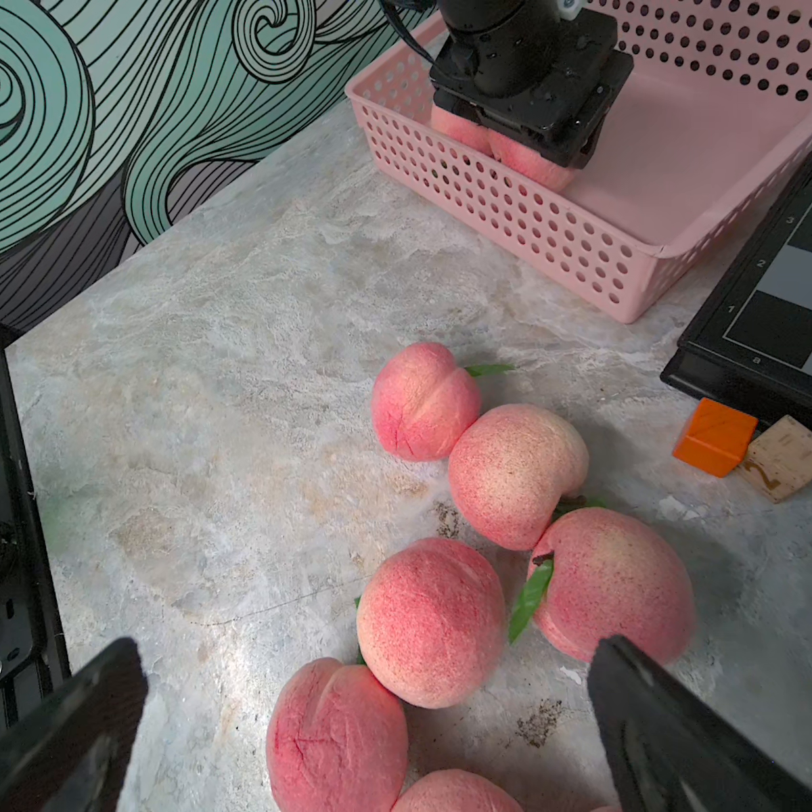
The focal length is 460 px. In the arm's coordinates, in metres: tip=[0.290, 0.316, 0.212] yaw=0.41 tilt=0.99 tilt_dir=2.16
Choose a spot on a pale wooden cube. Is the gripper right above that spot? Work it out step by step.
Pale wooden cube: pixel (790, 455)
Spot straight below the gripper: (438, 667)
Gap right in the image ≈ 0.194 m
Gap up in the image ≈ 0.098 m
Image right, in the arm's axes = (cos(yaw), sin(yaw)) = (cos(0.41), sin(0.41)) = (0.917, 0.399)
Image up, in the arm's axes = (-sin(yaw), cos(yaw)) = (-0.399, 0.917)
Move = gap right × image right + gap up × image up = 0.194 × (0.917, 0.399) + 0.098 × (-0.399, 0.917) = (0.139, 0.167) m
Goal = tip + move = (0.290, 0.316) + (0.139, 0.167) = (0.429, 0.483) m
Distance to move = √(0.139² + 0.167²) = 0.217 m
Lined up (within 0.02 m)? 0.217 ≥ 0.02, so no
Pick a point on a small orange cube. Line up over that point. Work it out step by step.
Small orange cube: pixel (714, 441)
Spot straight below the gripper: (438, 667)
Gap right in the image ≈ 0.161 m
Gap up in the image ≈ 0.109 m
Image right, in the arm's axes = (cos(yaw), sin(yaw)) = (cos(0.41), sin(0.41)) = (0.917, 0.399)
Image up, in the arm's axes = (-sin(yaw), cos(yaw)) = (-0.399, 0.917)
Move = gap right × image right + gap up × image up = 0.161 × (0.917, 0.399) + 0.109 × (-0.399, 0.917) = (0.104, 0.164) m
Goal = tip + move = (0.290, 0.316) + (0.104, 0.164) = (0.394, 0.480) m
Distance to move = √(0.104² + 0.164²) = 0.194 m
Lined up before moving (within 0.02 m)? 0.194 ≥ 0.02, so no
